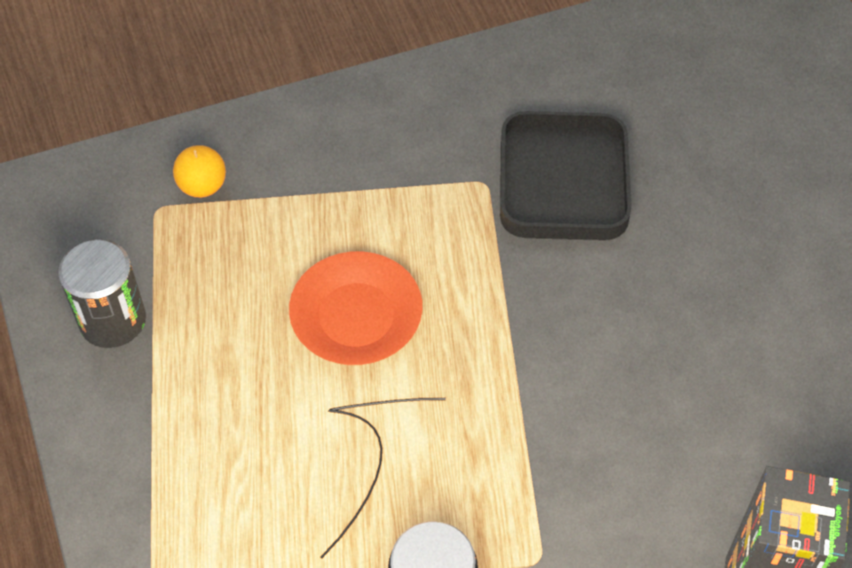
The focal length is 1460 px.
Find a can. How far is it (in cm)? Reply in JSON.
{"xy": [102, 293], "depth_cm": 150.4}
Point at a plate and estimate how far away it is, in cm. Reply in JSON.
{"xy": [355, 308], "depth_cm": 161.3}
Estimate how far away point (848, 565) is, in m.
1.456
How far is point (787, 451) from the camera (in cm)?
152.5
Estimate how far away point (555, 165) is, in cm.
172.3
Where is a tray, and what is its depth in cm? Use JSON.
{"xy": [564, 176], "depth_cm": 171.5}
